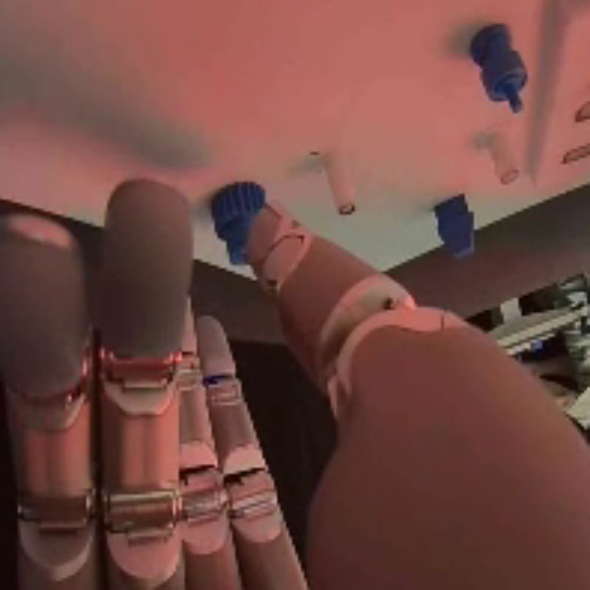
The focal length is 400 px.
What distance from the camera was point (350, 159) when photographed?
0.155m

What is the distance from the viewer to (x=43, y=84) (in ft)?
0.274

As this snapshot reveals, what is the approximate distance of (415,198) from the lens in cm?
19.7

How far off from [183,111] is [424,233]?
6.79 inches

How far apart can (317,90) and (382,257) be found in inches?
6.13

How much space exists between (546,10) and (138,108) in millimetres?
120

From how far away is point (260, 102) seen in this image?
116 mm

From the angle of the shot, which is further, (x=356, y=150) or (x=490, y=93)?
(x=356, y=150)

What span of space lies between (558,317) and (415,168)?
1472 millimetres

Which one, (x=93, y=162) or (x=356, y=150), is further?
(x=356, y=150)

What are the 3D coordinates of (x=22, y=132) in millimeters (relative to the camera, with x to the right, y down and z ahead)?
(-71, -37, 91)

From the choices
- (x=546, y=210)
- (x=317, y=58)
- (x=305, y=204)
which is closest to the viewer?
(x=317, y=58)

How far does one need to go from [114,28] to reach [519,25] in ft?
0.366

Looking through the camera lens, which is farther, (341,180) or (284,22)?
(341,180)

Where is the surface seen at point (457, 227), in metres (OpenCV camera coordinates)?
(0.085, -0.031, 0.202)

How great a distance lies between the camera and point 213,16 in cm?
8.7

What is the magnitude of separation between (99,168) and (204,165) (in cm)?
3.4

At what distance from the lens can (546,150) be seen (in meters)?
0.162

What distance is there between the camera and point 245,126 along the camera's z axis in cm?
12.3

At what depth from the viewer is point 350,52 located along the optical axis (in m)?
0.108

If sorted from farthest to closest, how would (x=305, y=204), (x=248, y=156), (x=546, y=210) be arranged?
(x=546, y=210) → (x=305, y=204) → (x=248, y=156)

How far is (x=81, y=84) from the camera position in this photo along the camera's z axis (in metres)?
0.089

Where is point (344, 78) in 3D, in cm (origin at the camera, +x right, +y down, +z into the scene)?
(1.4, -5.2, 11.6)
